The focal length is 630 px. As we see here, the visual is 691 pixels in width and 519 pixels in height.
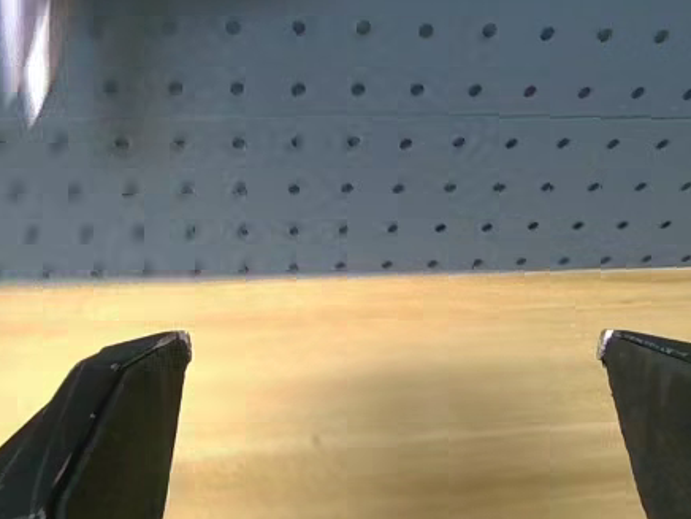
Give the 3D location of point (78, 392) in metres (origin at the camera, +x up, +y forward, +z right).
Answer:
(-0.016, 0.075, -0.033)

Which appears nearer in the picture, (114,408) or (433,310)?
(114,408)

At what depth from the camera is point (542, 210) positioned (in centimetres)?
30.5

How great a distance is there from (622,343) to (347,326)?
7.90 inches

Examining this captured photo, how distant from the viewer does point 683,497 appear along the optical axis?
0.081 m

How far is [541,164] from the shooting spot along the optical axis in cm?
28.6

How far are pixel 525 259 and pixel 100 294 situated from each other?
0.216 metres

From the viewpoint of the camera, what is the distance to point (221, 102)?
0.249 meters

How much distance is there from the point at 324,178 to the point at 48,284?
0.148 meters

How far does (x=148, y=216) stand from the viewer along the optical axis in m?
0.284

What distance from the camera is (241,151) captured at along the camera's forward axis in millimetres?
265

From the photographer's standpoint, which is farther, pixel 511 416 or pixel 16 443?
pixel 511 416

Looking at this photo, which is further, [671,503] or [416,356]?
[416,356]

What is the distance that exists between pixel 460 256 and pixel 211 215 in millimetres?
125

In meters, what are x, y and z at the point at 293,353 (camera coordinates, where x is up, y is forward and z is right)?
(-0.043, 0.283, -0.024)

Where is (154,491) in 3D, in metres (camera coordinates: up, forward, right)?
(-0.033, 0.086, -0.027)

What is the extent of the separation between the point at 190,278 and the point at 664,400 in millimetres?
255

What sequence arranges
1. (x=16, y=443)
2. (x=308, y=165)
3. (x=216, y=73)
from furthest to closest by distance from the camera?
(x=308, y=165), (x=216, y=73), (x=16, y=443)

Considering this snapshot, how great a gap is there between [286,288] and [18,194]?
0.416 feet

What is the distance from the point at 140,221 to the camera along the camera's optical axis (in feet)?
0.936

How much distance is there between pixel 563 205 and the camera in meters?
0.304

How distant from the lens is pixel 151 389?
8.7cm

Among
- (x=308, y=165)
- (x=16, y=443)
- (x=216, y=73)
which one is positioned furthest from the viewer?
(x=308, y=165)
